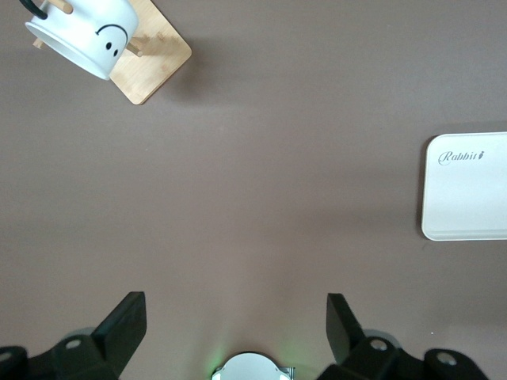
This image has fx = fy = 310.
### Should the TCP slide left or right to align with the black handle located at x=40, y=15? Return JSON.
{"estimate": "left"}

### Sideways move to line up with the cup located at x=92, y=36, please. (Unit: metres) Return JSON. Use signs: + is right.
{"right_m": -0.171}

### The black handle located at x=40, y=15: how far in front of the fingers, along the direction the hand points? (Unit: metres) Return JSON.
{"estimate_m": 0.175}

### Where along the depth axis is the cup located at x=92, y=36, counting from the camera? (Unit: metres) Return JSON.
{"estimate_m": 0.336}

